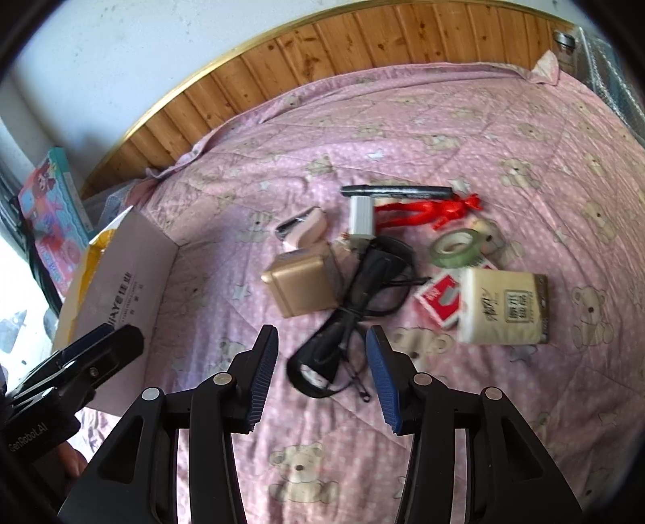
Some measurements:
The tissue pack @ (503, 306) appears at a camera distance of 13.7 cm.
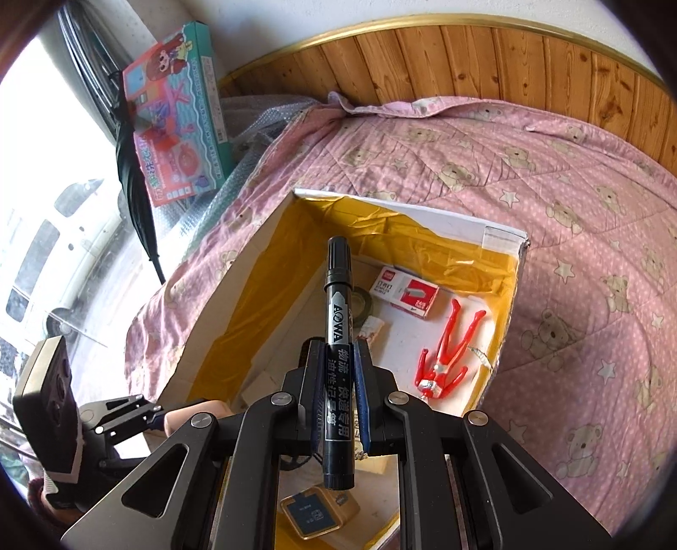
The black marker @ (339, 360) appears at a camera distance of 10.8 cm.
